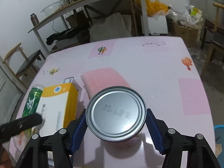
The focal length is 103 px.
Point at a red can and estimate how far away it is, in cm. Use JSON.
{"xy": [116, 111], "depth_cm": 10.1}
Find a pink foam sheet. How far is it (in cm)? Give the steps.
Location: (103, 79)
Edges: (84, 86), (121, 75)
Apparent size = √((121 − 84)² + (86 − 75)²) = 39 px
Actual size ≈ 8.4 cm
Depth = focal length × actual size / apparent size = 103 × 8.4 / 39 = 22.2 cm
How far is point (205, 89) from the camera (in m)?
0.640
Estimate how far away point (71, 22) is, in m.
1.284
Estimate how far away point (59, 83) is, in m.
0.306
